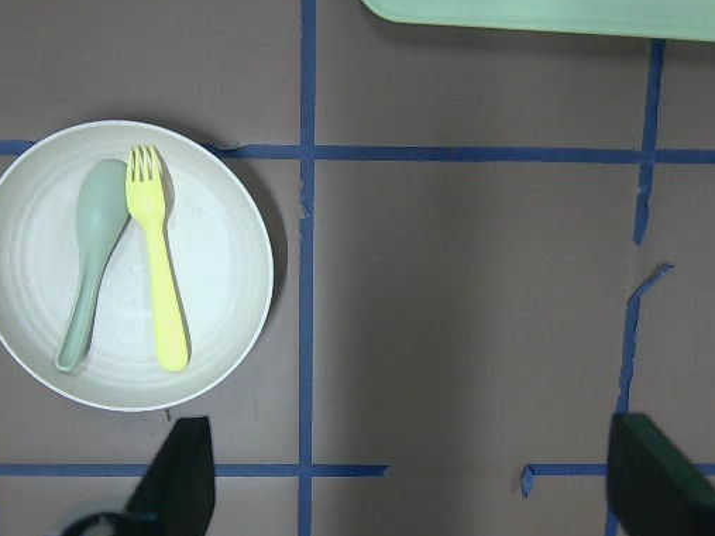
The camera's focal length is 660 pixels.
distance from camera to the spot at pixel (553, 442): 50.1 centimetres.
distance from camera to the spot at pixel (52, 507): 50.2 centimetres.
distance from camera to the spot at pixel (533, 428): 49.9 centimetres.
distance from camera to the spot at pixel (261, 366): 48.6 centimetres.
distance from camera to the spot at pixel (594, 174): 46.5 centimetres.
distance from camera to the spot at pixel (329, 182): 46.3 centimetres.
